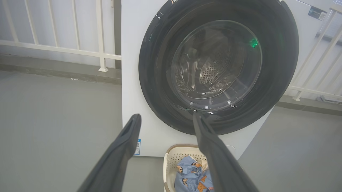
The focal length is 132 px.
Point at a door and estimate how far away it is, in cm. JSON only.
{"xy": [160, 93], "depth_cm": 42.2}
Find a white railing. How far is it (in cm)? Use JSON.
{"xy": [53, 47], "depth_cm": 97.6}
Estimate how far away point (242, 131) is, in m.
0.572
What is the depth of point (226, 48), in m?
0.422
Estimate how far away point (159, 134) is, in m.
0.535
